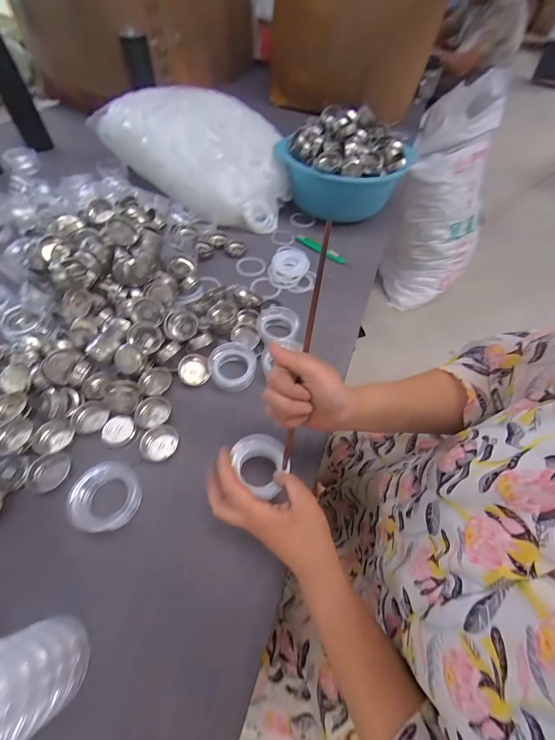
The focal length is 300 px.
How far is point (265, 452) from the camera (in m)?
0.331
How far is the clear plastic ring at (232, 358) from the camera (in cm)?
44.4
